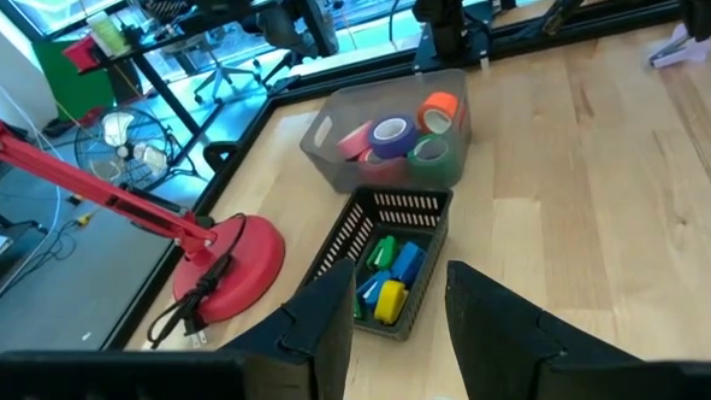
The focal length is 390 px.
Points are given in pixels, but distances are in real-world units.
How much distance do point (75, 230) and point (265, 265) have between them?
306.2cm

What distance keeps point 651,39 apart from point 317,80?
55.5cm

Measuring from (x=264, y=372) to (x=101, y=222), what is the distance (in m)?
3.253

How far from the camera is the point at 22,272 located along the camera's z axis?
8.790 ft

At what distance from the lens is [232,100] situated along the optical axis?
11.227 ft

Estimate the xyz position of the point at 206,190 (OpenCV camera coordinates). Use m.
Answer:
(-0.246, -0.015, 0.646)

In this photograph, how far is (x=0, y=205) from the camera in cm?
360.9

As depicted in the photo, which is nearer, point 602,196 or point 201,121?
point 602,196

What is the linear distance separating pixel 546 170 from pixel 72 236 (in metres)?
3.258

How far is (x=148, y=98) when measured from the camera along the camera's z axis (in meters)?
3.611

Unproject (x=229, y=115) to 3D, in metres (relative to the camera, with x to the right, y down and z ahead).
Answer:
(-1.035, -0.694, 3.216)

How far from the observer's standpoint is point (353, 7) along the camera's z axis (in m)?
3.068

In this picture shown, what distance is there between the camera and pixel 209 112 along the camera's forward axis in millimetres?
3359

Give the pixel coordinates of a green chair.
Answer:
[77, 77]

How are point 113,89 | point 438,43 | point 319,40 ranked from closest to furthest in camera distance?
1. point 438,43
2. point 319,40
3. point 113,89

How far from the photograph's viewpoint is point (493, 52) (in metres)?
0.613

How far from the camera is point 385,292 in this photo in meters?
0.363

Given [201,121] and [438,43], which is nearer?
[438,43]
